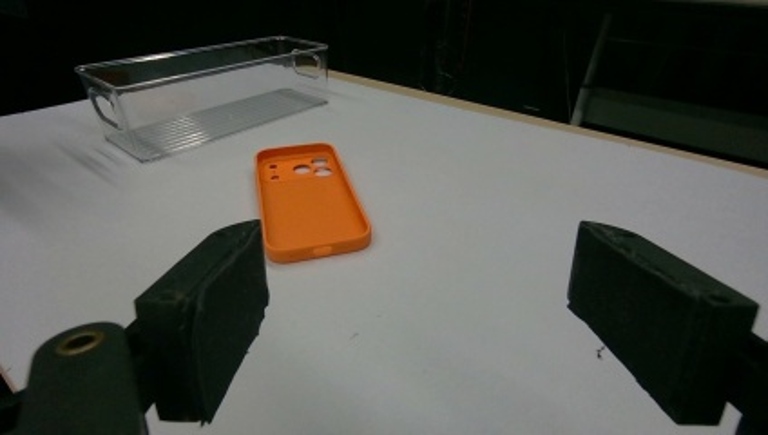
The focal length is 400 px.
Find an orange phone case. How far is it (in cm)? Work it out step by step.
Location: (316, 223)
Edge pixels: (259, 208), (356, 195)
Apparent size = sqrt((356 - 259)**2 + (208 - 195)**2) = 98 px
Physical size ~ 7.7 cm
Distance from the camera = focal length * physical size / apparent size = 400 * 7.7 / 98 = 31.4 cm
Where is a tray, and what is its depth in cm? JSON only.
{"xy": [176, 98], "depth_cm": 38.0}
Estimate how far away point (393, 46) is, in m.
1.696
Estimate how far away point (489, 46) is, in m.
1.855
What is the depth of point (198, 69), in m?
0.462
